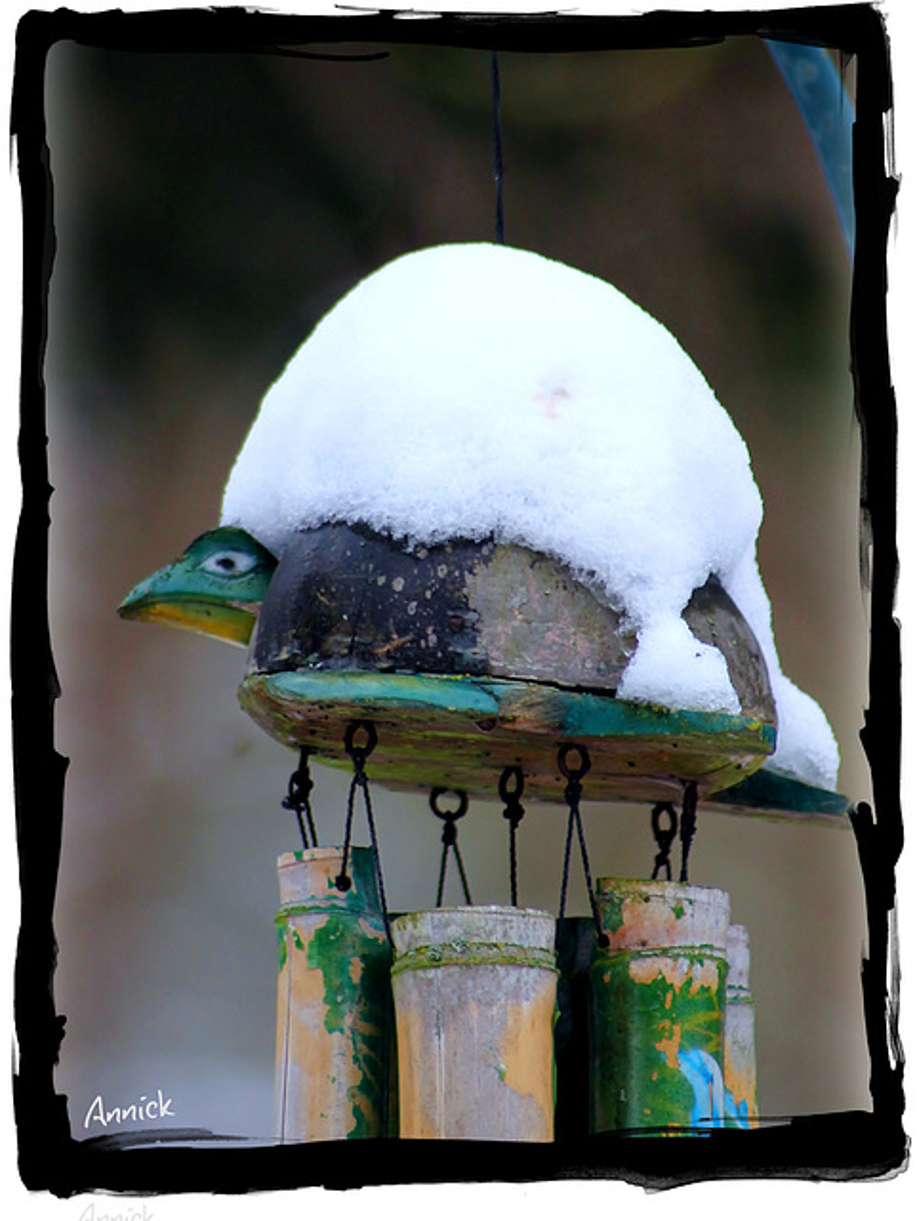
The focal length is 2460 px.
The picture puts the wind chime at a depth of 57.5 centimeters.
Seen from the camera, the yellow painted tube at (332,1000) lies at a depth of 57.2 centimeters.
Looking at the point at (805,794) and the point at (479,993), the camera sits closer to the point at (479,993).
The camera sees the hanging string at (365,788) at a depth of 58.9 centimeters.
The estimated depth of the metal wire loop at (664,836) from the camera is 63.9 centimeters.
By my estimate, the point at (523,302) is 58.8 centimeters from the camera.
